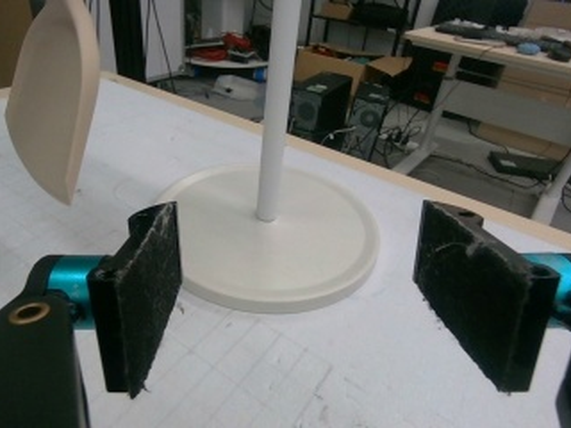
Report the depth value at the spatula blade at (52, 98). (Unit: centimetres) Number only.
19.6
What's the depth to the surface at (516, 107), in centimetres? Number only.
173.9
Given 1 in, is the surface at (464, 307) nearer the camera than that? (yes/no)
No.
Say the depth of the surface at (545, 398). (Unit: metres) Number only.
0.252
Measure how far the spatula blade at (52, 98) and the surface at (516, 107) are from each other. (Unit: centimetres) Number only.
194.7
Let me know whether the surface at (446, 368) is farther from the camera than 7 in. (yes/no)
Yes.
